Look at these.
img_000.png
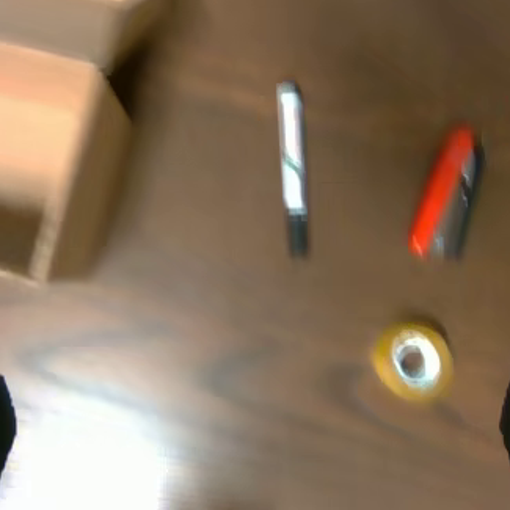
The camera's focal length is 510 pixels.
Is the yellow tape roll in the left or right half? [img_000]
right

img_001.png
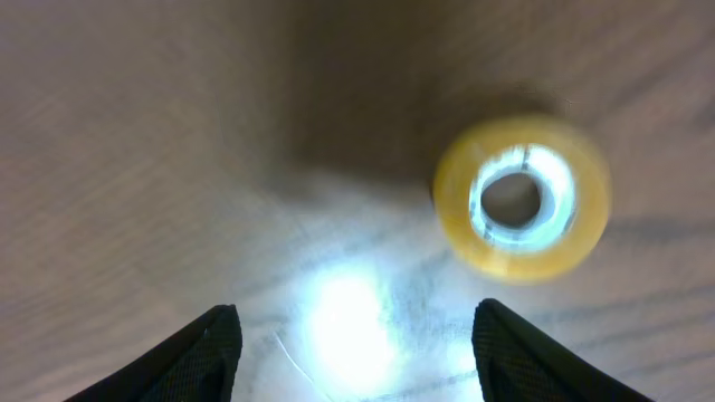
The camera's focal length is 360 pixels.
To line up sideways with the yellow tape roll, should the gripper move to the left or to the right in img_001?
right

